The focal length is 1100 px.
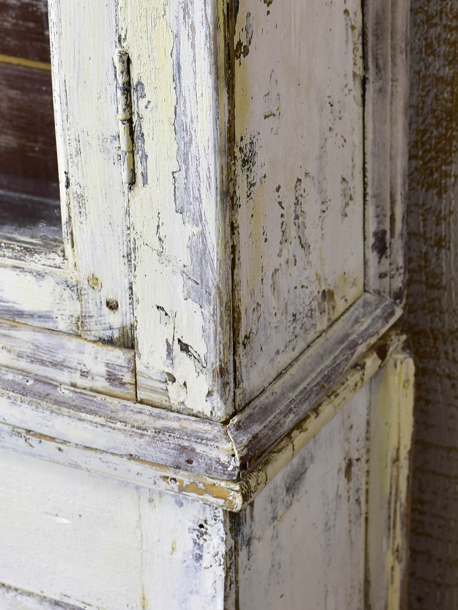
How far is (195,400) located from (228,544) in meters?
0.08

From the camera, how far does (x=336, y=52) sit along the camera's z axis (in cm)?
63

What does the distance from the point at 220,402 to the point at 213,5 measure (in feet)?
0.67

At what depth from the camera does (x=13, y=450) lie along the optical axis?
646mm

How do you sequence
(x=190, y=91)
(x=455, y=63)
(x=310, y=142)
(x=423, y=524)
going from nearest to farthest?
(x=190, y=91)
(x=310, y=142)
(x=455, y=63)
(x=423, y=524)

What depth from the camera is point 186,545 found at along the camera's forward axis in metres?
0.61

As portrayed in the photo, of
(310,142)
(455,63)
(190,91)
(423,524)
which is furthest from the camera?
(423,524)

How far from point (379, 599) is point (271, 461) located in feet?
0.83

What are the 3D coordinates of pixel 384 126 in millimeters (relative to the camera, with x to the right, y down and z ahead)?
(98, -112, 686)

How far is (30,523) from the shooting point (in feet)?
2.20

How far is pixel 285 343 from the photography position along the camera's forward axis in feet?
2.06

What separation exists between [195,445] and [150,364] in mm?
50

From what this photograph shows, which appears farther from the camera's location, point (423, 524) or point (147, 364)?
point (423, 524)

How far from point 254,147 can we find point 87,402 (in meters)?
0.17

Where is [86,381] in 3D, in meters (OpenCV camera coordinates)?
(-0.08, 0.04, 0.62)

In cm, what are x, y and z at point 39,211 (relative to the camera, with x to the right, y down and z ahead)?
(-11, -5, 62)

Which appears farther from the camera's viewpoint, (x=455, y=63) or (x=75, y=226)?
(x=455, y=63)

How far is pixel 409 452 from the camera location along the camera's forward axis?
2.53 ft

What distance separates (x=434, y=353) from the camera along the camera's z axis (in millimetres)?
846

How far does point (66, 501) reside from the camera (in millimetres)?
651

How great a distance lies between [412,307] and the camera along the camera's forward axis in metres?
0.84

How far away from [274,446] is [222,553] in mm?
63

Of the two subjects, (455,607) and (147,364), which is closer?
(147,364)
